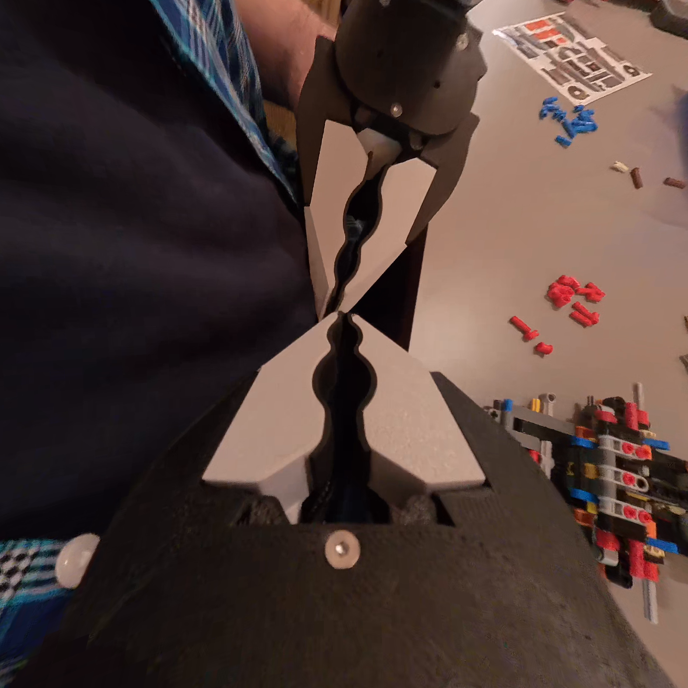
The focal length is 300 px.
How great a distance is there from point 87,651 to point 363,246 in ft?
0.525

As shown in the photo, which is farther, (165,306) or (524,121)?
(524,121)

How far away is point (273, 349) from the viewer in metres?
0.149

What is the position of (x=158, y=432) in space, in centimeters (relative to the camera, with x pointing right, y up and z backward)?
(-5.8, -2.7, -9.2)

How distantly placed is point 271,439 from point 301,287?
0.354ft

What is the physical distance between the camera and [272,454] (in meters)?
0.069

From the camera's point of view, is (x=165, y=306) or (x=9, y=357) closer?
(x=9, y=357)

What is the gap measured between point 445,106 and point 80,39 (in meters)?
0.142

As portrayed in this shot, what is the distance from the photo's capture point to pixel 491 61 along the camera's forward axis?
343mm

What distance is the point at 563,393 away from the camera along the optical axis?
20.7cm

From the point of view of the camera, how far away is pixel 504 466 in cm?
6.7

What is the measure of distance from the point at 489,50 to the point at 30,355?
1.677 feet

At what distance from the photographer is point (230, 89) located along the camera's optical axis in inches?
5.13

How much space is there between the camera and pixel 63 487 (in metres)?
0.075

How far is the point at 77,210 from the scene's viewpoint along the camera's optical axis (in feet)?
0.255

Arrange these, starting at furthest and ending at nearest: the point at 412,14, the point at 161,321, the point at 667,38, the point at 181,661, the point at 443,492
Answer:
the point at 667,38
the point at 412,14
the point at 161,321
the point at 443,492
the point at 181,661

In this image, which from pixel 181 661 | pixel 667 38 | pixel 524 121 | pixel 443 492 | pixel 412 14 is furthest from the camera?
pixel 667 38

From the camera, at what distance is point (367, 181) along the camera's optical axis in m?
0.188

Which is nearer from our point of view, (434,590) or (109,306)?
(434,590)

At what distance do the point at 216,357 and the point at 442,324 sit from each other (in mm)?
156

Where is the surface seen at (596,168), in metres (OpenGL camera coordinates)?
(0.259, 0.179, -0.302)

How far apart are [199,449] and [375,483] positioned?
43 millimetres

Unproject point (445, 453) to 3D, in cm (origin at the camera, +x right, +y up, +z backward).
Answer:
(2.4, -2.6, -7.0)
